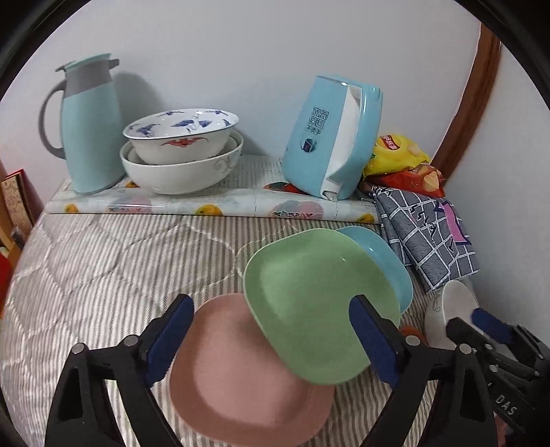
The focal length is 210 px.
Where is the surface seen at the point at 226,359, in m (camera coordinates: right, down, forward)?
(-0.043, 0.113, 0.173)

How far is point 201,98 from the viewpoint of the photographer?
31.8 cm

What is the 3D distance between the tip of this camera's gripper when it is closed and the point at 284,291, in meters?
0.069

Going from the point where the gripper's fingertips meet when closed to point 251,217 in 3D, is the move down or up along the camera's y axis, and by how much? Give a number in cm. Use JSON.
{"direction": "up", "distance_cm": 6.5}

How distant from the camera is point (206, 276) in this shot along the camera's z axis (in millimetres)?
231

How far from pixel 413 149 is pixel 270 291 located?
42.0 centimetres

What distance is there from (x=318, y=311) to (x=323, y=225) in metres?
0.163

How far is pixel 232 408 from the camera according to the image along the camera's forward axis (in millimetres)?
144

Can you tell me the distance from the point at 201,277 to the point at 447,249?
0.425 meters

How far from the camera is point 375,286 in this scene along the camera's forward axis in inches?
7.86

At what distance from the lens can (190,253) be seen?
246mm

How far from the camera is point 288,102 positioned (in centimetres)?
35.4

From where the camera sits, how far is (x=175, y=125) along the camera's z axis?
0.318 m

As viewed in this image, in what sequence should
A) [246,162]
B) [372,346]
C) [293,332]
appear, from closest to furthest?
[372,346] → [293,332] → [246,162]

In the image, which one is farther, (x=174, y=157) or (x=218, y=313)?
(x=174, y=157)

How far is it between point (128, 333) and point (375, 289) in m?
0.265

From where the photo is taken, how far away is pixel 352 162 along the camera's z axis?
0.238 m

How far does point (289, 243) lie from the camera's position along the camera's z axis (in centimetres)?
21.0

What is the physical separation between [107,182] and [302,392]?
1.357 ft

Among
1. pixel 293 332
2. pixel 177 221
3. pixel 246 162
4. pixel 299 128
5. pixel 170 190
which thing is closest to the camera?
pixel 293 332

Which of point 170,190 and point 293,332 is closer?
point 293,332

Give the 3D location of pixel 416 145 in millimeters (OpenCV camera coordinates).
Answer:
(317, -206, 351)

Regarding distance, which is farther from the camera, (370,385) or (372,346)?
(370,385)

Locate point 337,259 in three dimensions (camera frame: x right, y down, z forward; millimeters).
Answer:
(71, 22, 220)

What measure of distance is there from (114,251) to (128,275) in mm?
46

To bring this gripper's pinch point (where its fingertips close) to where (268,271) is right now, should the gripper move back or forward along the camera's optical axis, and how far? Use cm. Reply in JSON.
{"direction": "forward", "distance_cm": 6.8}

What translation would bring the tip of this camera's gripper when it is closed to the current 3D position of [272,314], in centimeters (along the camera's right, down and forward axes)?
(0.1, 3.1, 4.8)
